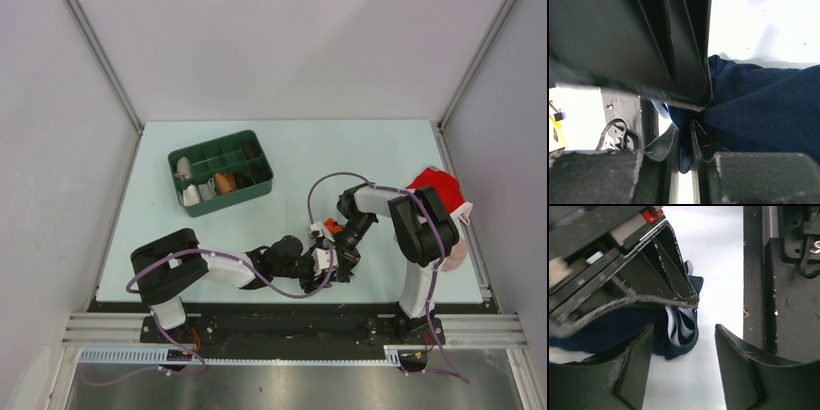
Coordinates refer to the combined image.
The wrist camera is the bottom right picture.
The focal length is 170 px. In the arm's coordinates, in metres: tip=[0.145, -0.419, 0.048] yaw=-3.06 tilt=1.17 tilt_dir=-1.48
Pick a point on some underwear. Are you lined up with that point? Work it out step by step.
Underwear: at (681, 329)
Where the gripper would land if lowered straight down: (683, 329)
Gap right in the picture ≈ -0.002 m
Gap up in the picture ≈ -0.001 m
Picture right, in the arm's axes = (cos(yaw), sin(yaw)) = (cos(-3.06), sin(-3.06)) = (-0.997, -0.082)
Picture up, in the arm's axes = (-sin(yaw), cos(yaw)) = (0.082, -0.997)
Move = gap right × picture right + gap up × picture up = -0.002 × (-0.997, -0.082) + (-0.001) × (0.082, -0.997) = (0.002, 0.001) m
Goal = tip + move = (0.145, -0.419) + (0.002, 0.001) = (0.147, -0.418) m
Distance to move = √(0.002² + 0.001²) = 0.002 m
Lined up (within 0.02 m)? 0.002 < 0.02, so yes
